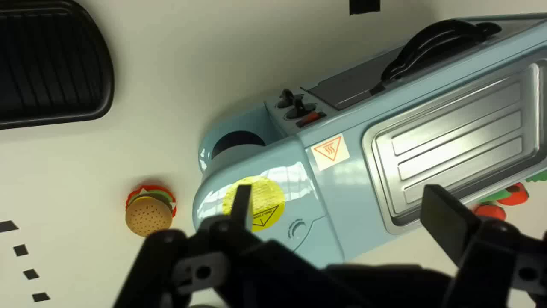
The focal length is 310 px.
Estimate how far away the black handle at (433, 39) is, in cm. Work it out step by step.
True size ≈ 3.9 cm
Edge pixels: (427, 26), (443, 60)
Size in the image = √((443 − 427)² + (60 − 26)²) = 38 px
Distance = focal length × true size / size in the image = 310 × 3.9 / 38 = 31.8 cm
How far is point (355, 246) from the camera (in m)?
0.37
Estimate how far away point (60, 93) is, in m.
0.42
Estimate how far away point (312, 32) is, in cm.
47.3
